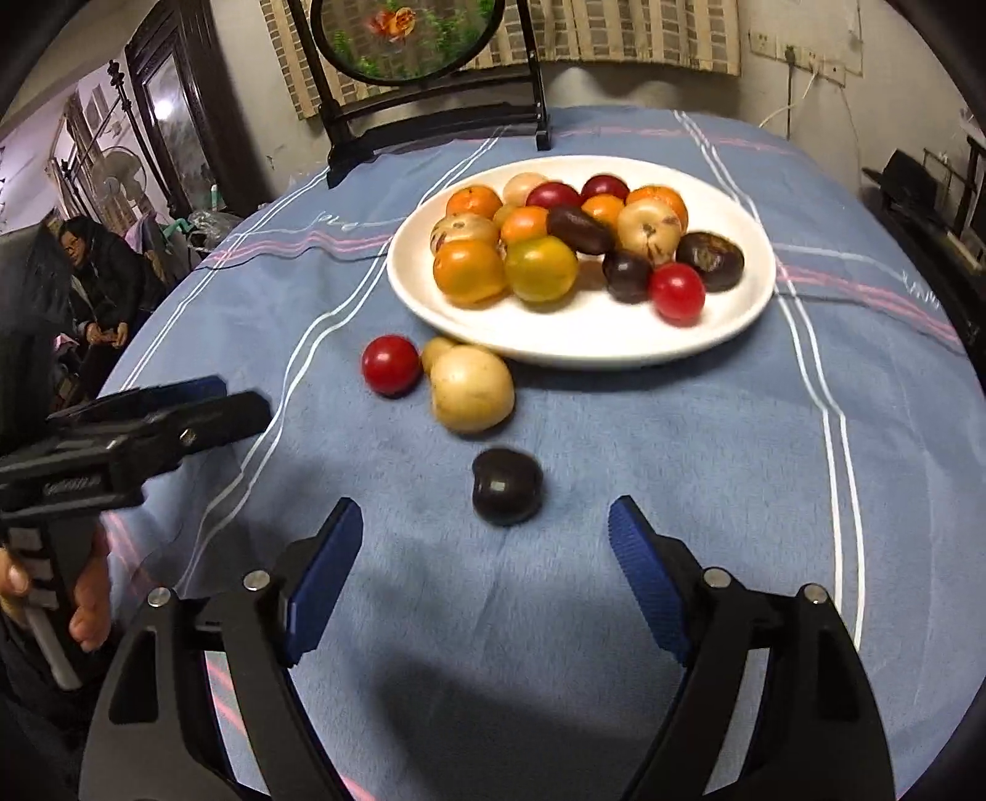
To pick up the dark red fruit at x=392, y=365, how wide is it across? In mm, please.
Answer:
About 31 mm, judging by the image.
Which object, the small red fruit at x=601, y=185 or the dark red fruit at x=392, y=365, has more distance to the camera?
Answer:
The small red fruit is further away.
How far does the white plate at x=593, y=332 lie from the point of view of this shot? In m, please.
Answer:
The depth is 0.192 m.
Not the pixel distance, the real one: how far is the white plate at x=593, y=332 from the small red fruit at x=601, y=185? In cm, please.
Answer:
That's roughly 13.0 cm.
